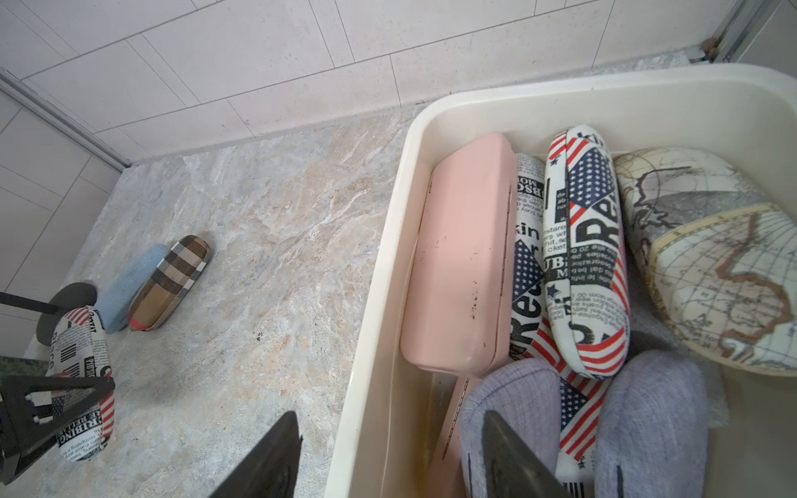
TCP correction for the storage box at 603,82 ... right: 15 cm, then up: 11 cm
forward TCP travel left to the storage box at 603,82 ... 17 cm
